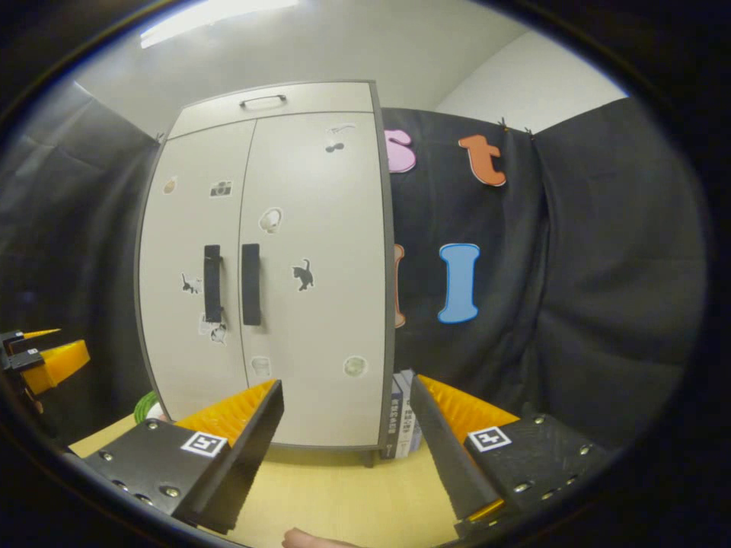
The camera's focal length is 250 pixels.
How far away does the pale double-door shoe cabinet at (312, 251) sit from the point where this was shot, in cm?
~39.6 cm
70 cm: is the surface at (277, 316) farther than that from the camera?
No
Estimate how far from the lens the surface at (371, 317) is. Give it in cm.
~40.4 cm
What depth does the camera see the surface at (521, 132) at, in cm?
~79.7 cm
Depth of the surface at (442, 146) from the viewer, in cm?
~80.7 cm
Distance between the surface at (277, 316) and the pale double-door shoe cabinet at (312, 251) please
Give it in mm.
~139 mm
